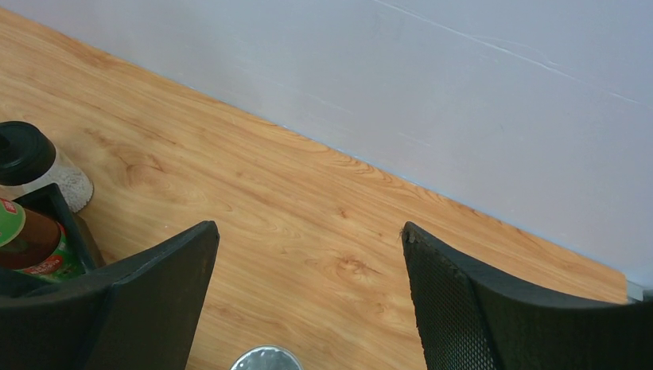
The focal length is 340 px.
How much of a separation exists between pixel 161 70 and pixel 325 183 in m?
0.305

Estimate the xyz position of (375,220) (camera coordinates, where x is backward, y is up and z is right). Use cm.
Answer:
(-46.3, -4.7, 6.6)

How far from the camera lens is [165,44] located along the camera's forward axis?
1.501ft

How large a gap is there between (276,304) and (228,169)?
0.621 ft

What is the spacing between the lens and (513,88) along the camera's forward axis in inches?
12.63

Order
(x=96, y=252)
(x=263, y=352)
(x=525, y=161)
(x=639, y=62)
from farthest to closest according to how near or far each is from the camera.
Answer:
1. (x=525, y=161)
2. (x=96, y=252)
3. (x=639, y=62)
4. (x=263, y=352)

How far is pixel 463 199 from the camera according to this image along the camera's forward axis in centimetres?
48.6

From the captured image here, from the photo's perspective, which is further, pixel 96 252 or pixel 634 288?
pixel 634 288

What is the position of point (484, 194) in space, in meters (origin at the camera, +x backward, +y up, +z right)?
(-0.460, -0.013, 0.211)

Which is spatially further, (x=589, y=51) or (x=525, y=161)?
(x=525, y=161)

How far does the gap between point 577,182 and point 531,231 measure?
4.80 inches

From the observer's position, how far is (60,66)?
0.500 meters

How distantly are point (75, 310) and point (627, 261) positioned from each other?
60.3cm

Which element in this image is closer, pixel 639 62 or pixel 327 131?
pixel 639 62

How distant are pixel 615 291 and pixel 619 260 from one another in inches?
1.68

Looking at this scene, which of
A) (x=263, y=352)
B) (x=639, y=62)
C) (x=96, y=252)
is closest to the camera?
(x=263, y=352)

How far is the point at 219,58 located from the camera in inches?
17.32

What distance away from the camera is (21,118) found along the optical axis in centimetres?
45.2

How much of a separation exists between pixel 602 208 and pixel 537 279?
121 mm

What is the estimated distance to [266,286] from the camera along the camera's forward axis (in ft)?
1.320

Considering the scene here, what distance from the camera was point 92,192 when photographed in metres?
0.422

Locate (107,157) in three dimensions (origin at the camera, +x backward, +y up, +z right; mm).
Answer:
(-446, 36, -292)

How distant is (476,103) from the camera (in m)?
0.349
